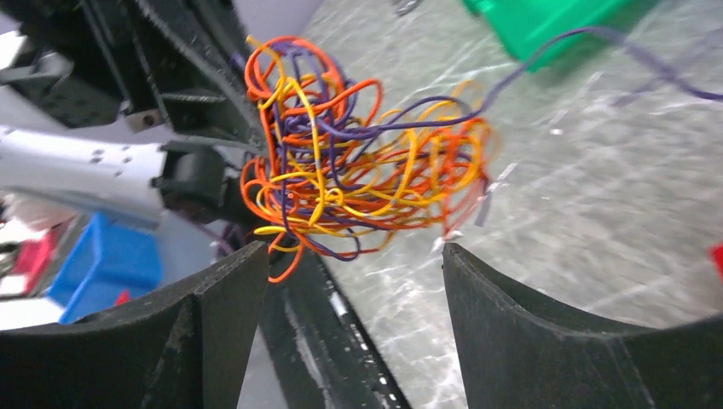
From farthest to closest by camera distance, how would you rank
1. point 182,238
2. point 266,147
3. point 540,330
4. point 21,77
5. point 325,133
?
1. point 182,238
2. point 21,77
3. point 266,147
4. point 325,133
5. point 540,330

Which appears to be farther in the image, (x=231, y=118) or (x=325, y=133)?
(x=231, y=118)

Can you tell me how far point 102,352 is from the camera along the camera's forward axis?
0.187ft

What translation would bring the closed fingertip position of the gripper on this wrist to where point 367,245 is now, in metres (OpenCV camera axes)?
(0.005, 0.028, 0.256)

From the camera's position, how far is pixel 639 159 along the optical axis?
271 millimetres

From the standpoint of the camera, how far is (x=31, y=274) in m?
1.128

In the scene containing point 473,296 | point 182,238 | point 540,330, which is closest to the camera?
point 540,330

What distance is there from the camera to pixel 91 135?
0.637m

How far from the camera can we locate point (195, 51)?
0.165 metres

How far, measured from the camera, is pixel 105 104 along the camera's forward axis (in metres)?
0.279

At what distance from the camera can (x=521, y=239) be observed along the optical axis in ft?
1.000

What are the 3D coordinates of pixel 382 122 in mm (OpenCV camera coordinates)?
(18, -100, 457)

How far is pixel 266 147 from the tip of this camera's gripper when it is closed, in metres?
0.063

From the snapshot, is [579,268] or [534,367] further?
[579,268]

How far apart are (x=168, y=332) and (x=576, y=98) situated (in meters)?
0.346

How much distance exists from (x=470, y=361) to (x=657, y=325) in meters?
0.200

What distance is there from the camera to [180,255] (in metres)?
0.668

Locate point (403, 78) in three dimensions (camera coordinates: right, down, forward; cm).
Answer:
(4.4, -15.4, 46.0)

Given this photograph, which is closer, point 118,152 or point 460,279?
point 460,279

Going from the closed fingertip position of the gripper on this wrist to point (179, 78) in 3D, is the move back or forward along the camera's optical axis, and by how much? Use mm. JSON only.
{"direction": "forward", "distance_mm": 44}

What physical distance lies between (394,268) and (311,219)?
0.234 metres

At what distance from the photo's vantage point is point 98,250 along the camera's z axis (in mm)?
612

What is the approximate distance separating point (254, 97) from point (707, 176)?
0.288m

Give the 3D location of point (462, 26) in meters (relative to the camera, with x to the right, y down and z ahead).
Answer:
(0.110, -0.205, 0.428)

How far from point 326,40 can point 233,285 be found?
577mm

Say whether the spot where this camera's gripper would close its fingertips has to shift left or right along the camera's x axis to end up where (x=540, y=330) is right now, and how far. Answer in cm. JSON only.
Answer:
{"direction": "right", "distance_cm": 3.6}

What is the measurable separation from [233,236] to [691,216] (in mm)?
512
